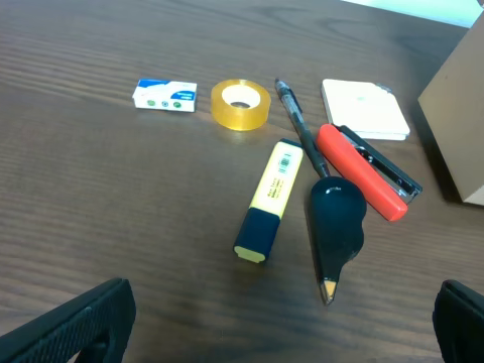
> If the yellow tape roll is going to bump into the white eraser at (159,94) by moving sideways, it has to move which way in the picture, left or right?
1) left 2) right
1
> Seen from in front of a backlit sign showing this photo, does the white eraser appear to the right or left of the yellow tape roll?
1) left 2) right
1
